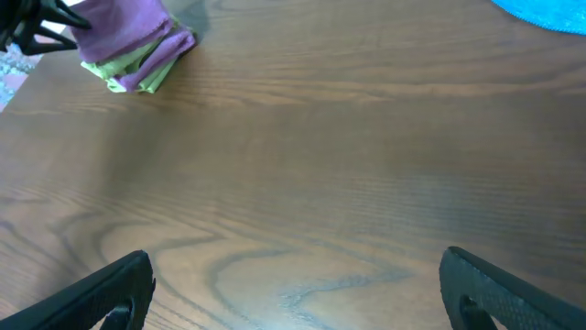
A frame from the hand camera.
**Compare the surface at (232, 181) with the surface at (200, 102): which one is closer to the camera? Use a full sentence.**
Looking at the surface at (232, 181) and the surface at (200, 102), what sits nearer the lens is the surface at (232, 181).

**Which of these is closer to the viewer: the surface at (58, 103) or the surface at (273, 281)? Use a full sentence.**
Comparing the surface at (58, 103) and the surface at (273, 281), the smaller distance from the camera belongs to the surface at (273, 281).

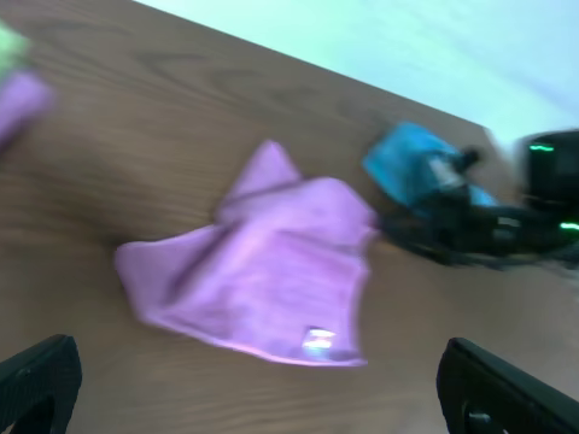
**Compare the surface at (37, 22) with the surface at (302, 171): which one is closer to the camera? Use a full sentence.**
Looking at the surface at (37, 22) and the surface at (302, 171), what sits nearer the lens is the surface at (37, 22).

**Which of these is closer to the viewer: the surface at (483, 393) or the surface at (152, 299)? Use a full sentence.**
Comparing the surface at (483, 393) and the surface at (152, 299), the smaller distance from the camera belongs to the surface at (483, 393).

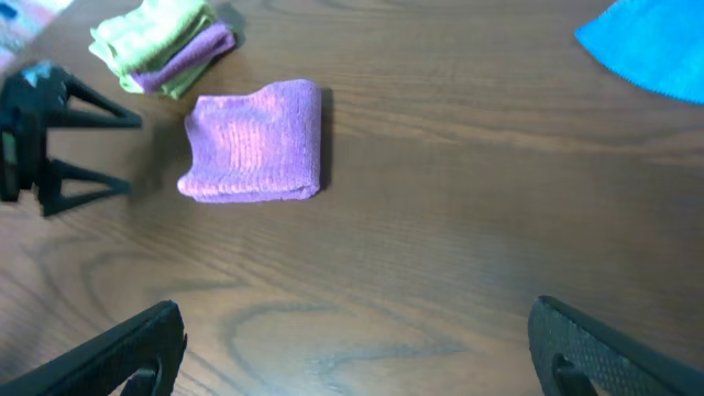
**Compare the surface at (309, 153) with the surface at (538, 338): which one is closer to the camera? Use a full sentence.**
Looking at the surface at (309, 153) and the surface at (538, 338), what sits nearer the lens is the surface at (538, 338).

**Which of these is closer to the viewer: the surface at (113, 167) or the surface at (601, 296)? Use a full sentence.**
Comparing the surface at (113, 167) and the surface at (601, 296), the smaller distance from the camera belongs to the surface at (601, 296).

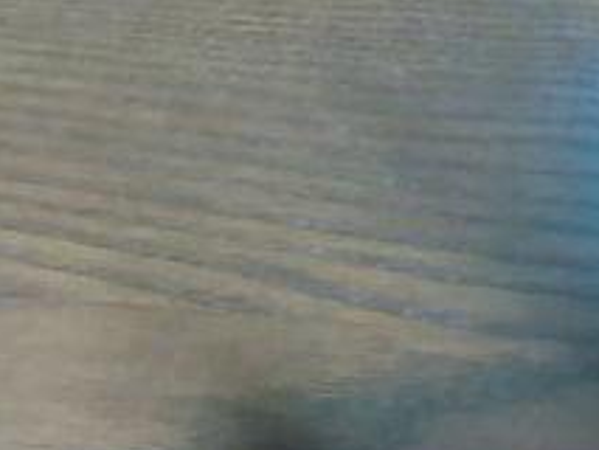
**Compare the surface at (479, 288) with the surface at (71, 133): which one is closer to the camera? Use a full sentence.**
Looking at the surface at (479, 288) and the surface at (71, 133), what sits nearer the lens is the surface at (479, 288).

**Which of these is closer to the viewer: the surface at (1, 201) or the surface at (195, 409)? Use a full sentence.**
Comparing the surface at (1, 201) and the surface at (195, 409), the smaller distance from the camera belongs to the surface at (195, 409).

